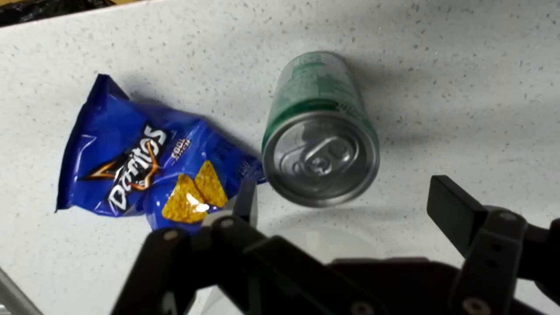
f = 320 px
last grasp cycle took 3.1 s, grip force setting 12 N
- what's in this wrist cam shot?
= A blue Doritos bag and a green and silver drink can sit on a light surface, with black gripper parts along the bottom edge.
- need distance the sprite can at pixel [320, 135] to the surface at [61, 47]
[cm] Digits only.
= 21.0
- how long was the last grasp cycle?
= The last grasp cycle took 3.1 s.
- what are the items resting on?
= A white speckled surface
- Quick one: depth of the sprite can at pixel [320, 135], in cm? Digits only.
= 14.0
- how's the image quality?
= Slightly soft, with visible shadows
